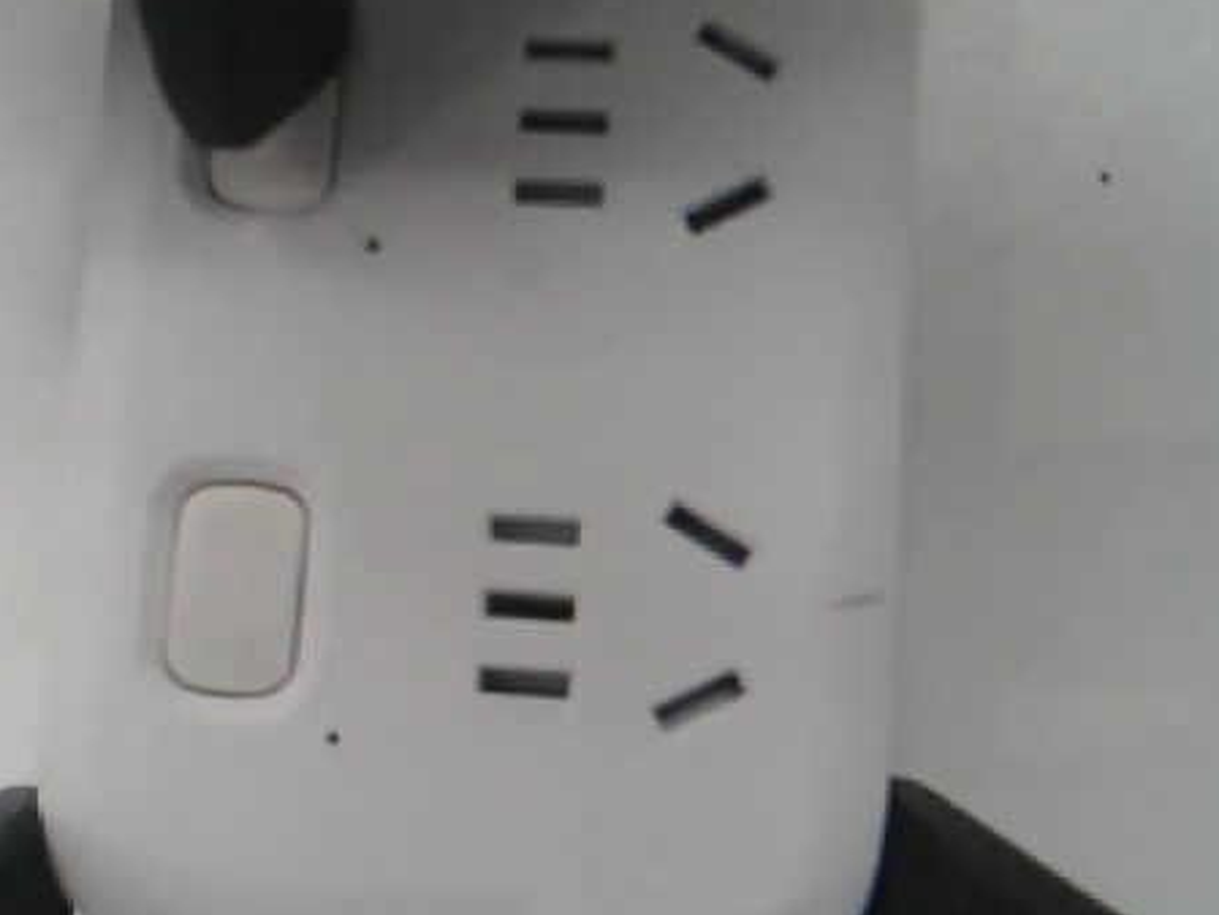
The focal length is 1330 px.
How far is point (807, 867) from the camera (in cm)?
10.7
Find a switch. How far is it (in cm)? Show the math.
Pixel: (242, 530)
Opposite edges: (226, 696), (245, 485)
Size in pixels = √((245 - 226)² + (696 - 485)²) = 212 px
Real size ≈ 1.8 cm
Depth = focal length × real size / size in pixels = 1330 × 1.8 / 212 = 11.3 cm
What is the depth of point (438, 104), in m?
0.116
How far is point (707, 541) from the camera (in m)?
0.112
